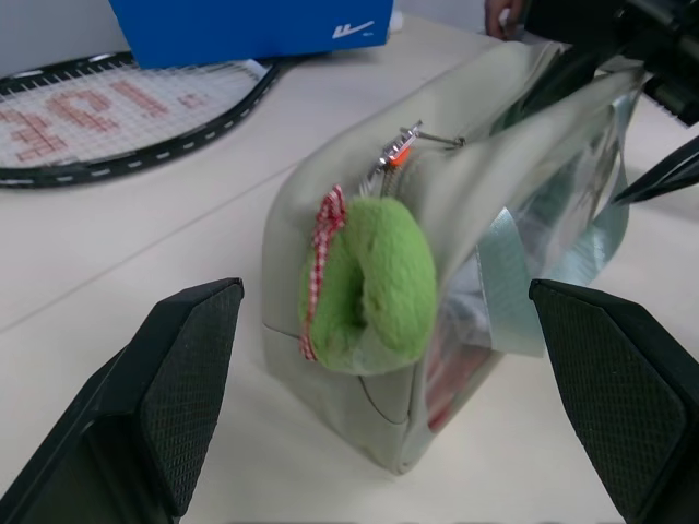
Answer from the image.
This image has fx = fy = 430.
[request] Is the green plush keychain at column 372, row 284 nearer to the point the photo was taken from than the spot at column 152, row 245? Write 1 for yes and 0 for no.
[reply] 1
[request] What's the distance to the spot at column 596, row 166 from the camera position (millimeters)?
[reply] 208 mm.
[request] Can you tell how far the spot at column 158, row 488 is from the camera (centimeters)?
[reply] 6.4 cm.
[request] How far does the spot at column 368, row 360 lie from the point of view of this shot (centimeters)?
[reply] 13.5 cm.
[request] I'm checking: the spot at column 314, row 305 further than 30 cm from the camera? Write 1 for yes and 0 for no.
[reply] 0
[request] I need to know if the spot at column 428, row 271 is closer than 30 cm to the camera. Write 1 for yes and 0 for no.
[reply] 1
